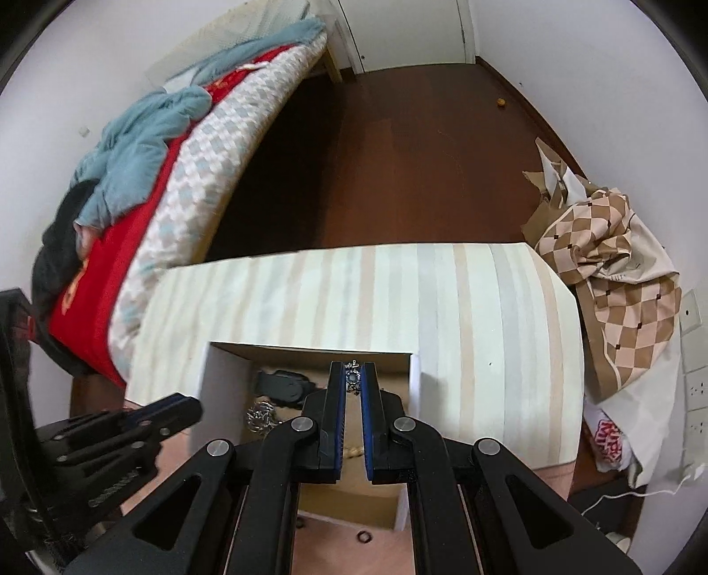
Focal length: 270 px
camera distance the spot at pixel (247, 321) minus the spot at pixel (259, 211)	-73.9 cm.
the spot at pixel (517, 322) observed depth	20.8 cm.
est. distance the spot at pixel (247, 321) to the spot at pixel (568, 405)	33.5 cm.
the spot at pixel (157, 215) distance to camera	43.5 cm.
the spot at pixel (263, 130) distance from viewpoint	64.6 cm.
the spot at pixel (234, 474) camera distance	5.8 cm.
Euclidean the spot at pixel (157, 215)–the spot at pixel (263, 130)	40.5 cm.
